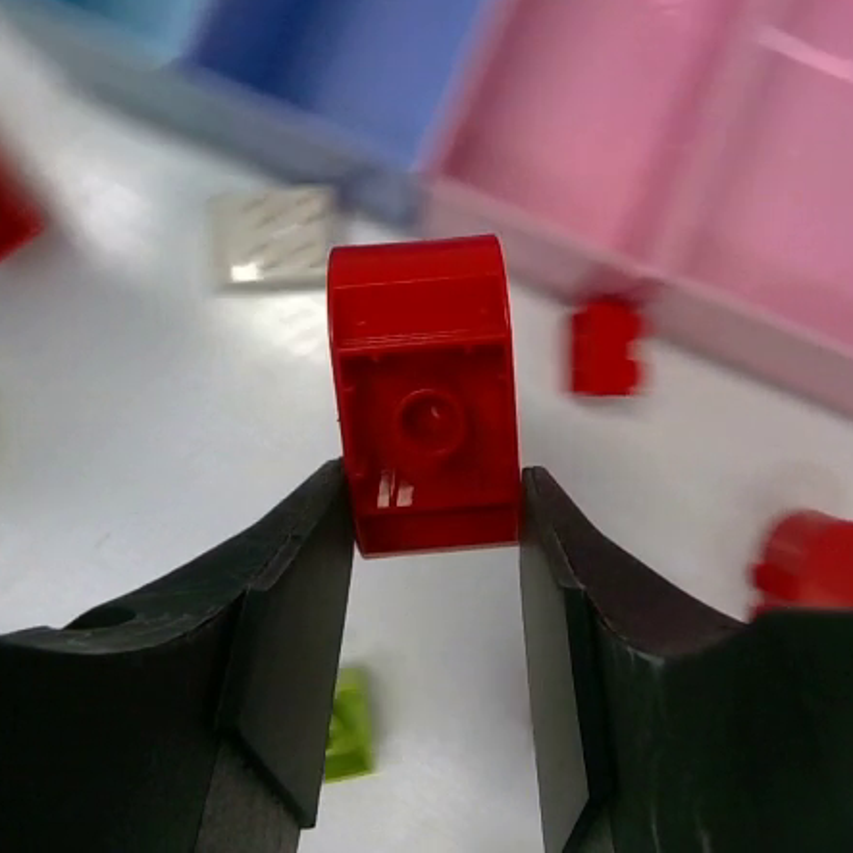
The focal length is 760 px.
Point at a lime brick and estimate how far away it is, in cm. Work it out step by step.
Position in the image: (353, 724)
Edges: (352, 665), (352, 776)
Apparent size = 776 - 665 = 111 px
Actual size ~ 3.6 cm
Depth = focal length * actual size / apparent size = 760 * 3.6 / 111 = 24.6 cm
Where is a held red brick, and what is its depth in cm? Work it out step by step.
Position in the image: (420, 391)
Edges: (413, 243), (436, 550)
Apparent size = sqrt((436 - 413)**2 + (550 - 243)**2) = 308 px
Actual size ~ 5.6 cm
Depth = focal length * actual size / apparent size = 760 * 5.6 / 308 = 13.8 cm
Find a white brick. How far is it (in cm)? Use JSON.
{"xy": [282, 239], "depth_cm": 26.1}
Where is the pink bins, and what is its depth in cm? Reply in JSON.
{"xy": [834, 218], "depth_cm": 29.1}
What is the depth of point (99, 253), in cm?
27.5
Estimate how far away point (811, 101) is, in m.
0.292
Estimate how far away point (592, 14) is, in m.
0.287
